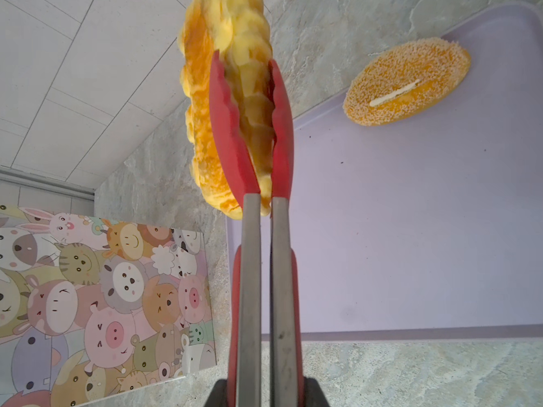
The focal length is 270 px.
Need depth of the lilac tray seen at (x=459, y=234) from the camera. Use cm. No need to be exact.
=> The estimated depth of the lilac tray seen at (x=459, y=234) from the camera is 25 cm.
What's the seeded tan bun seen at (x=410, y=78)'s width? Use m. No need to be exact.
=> To fit around the seeded tan bun seen at (x=410, y=78), the fingers should spread 0.06 m.
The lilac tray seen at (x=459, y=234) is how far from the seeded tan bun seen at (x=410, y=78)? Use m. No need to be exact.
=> Measured in 3D, the distance from the seeded tan bun seen at (x=410, y=78) to the lilac tray seen at (x=459, y=234) is 0.14 m.
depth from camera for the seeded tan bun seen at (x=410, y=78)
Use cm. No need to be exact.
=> The z-distance from the camera to the seeded tan bun seen at (x=410, y=78) is 25 cm.
